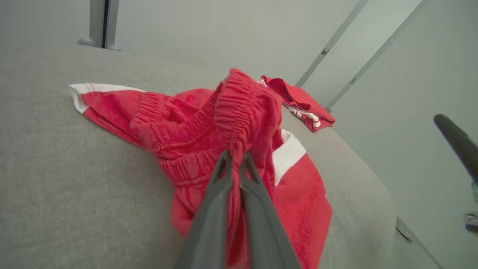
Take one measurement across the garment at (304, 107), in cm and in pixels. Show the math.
Actual span ≈ 18.5 cm
Opposite edges: (273, 78), (324, 126)
Span in pixels = √((324 − 273)² + (126 − 78)²) = 70 px
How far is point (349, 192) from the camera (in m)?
0.32
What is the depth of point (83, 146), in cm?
14.4
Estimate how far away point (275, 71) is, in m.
0.97
